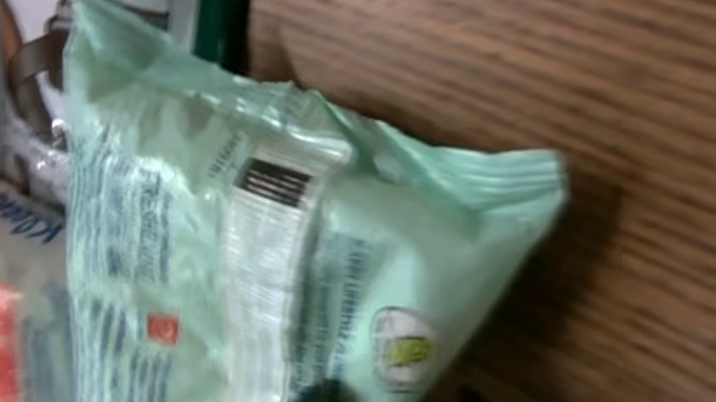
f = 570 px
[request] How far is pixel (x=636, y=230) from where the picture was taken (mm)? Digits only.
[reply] 83
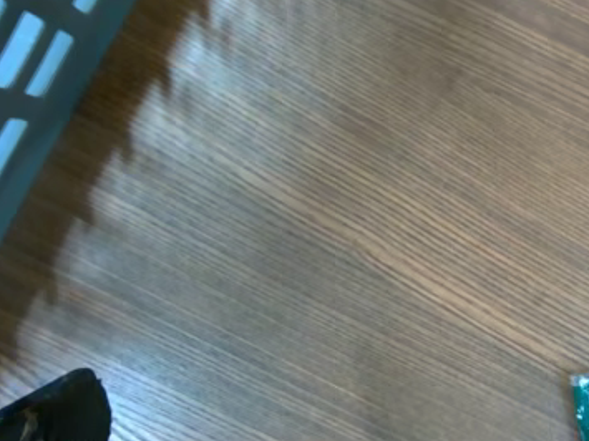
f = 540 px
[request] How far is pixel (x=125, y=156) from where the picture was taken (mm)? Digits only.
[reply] 269
